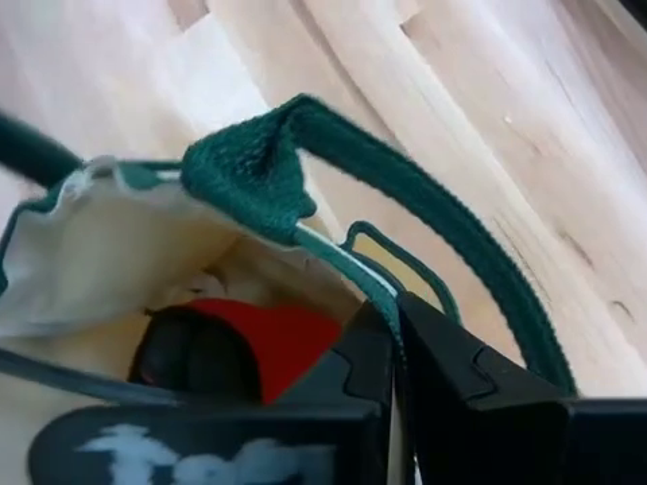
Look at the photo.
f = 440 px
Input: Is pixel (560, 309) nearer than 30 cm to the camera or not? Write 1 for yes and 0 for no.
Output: 1
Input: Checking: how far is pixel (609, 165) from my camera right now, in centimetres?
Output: 20.3 cm
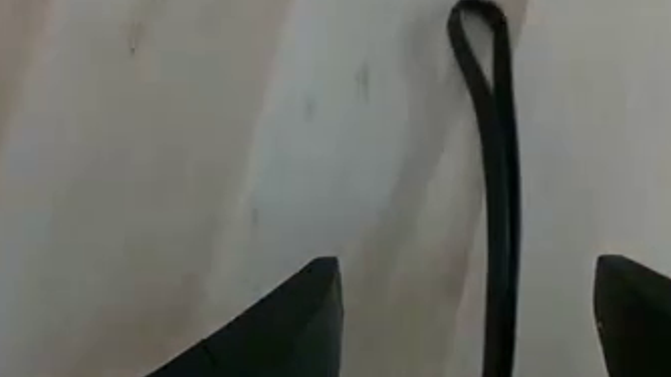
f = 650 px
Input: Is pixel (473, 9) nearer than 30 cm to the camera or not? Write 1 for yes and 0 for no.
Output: 1
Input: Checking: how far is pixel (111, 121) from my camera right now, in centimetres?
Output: 12.9 cm
